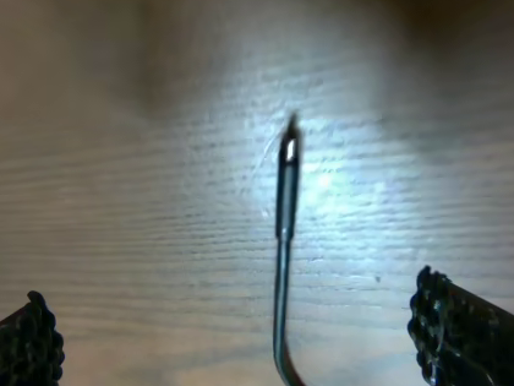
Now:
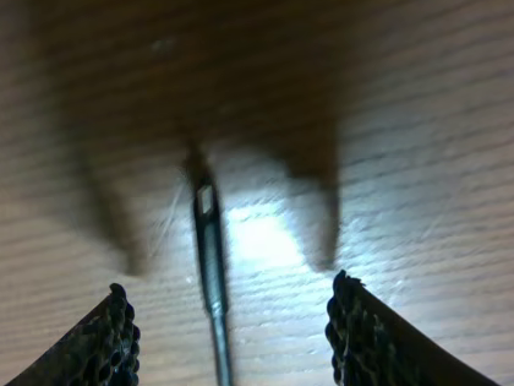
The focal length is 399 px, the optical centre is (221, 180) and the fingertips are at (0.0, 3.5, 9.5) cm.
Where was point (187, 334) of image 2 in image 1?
[256, 259]
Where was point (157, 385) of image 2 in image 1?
[226, 299]
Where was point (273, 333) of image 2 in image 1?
[322, 268]
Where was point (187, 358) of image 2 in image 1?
[253, 280]
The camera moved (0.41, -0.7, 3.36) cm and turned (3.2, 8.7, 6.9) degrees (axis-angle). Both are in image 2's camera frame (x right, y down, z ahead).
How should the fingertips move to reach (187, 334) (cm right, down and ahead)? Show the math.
Same point in image 1: (256, 259)
Lens distortion: small
Corrected for the turn = (256, 259) rotated by (-3.2, -8.7, -6.9) degrees = (206, 281)
Parallax in y = 281 - 334 = -53 px
Pixels from centre = 281 - 180 = 101 px
Depth = (focal length * move down - pixels from centre * move ahead) / parallax = (399 * (-0.7) - 101 * 3.36) / (-53) = (-279.3 - 339.36) / (-53) = -618.66 / (-53) = 11.7 cm
Right of the camera = (x - centre x) * depth / focal length = (187 - 221) * 11.7 / 399 = -1.0 cm
Down from the camera = (y - centre y) * depth / focal length = (334 - 180) * 11.7 / 399 = 4.5 cm
From the fingertips = (right, down, depth) - fingertips = (-1.0, 4.5, 11.7) - (0.0, 3.5, 9.5) = (-1.0, 1.0, 2.2) cm
Between the fingers? no
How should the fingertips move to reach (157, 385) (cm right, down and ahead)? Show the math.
Same point in image 1: (226, 299)
Lens distortion: small
Corrected for the turn = (226, 299) rotated by (-3.2, -8.7, -6.9) degrees = (181, 327)
Parallax in y = 327 - 385 = -58 px
Pixels from centre = 327 - 180 = 147 px
Depth = (focal length * move down - pixels from centre * move ahead) / parallax = (399 * (-0.7) - 147 * 3.36) / (-58) = (-279.3 - 493.92) / (-58) = -773.22 / (-58) = 13.3 cm
Right of the camera = (x - centre x) * depth / focal length = (157 - 221) * 13.3 / 399 = -2.1 cm
Down from the camera = (y - centre y) * depth / focal length = (385 - 180) * 13.3 / 399 = 6.8 cm
From the fingertips = (right, down, depth) - fingertips = (-2.1, 6.8, 13.3) - (0.0, 3.5, 9.5) = (-2.1, 3.3, 3.8) cm
Between the fingers? no
